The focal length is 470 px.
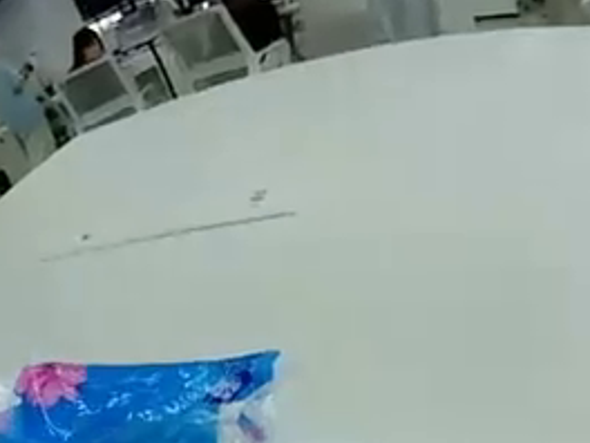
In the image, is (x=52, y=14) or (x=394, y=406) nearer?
(x=394, y=406)

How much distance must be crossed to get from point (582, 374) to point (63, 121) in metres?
3.877

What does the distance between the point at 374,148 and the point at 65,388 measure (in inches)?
12.74

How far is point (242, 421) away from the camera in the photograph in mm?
124

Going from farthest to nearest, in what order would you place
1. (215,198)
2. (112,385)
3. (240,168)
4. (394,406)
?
(240,168)
(215,198)
(394,406)
(112,385)

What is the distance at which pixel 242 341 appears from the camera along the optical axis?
0.246m

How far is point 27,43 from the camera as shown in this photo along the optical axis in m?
4.539

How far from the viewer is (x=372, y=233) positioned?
298mm

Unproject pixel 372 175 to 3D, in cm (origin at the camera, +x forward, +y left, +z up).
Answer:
(36.9, -6.1, 3.7)

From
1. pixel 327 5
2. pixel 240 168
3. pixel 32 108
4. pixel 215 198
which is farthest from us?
pixel 32 108

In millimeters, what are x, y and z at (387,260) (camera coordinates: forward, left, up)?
(269, -54, -22)

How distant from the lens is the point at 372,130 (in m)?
0.454

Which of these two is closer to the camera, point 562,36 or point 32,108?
point 562,36

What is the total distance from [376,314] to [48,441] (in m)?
0.164

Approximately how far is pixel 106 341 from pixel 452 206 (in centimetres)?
24.4

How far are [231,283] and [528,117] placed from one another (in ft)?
1.010

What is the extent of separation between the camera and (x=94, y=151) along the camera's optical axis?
84.1 cm

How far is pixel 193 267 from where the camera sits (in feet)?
1.084

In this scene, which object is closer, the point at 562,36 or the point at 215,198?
the point at 215,198

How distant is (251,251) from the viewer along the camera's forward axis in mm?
324

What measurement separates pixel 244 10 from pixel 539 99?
2.463m

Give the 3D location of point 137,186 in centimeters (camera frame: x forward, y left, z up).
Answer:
(53.5, 18.3, 4.6)

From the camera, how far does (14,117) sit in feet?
10.441
